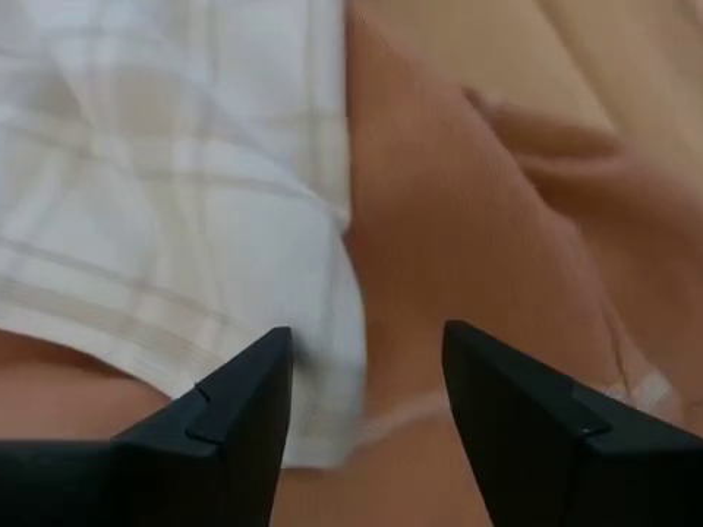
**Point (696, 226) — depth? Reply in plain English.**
From the lens, point (696, 226) is about 0.155 m away.

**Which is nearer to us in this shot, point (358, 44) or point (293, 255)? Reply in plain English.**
Of point (358, 44) and point (293, 255), the shallower in depth is point (293, 255).

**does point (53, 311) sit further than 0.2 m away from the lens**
Nope

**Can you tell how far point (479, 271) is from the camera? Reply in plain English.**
Seen from the camera, point (479, 271) lies at a depth of 0.140 m.

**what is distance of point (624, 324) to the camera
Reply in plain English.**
The distance from the camera to point (624, 324) is 0.151 m.

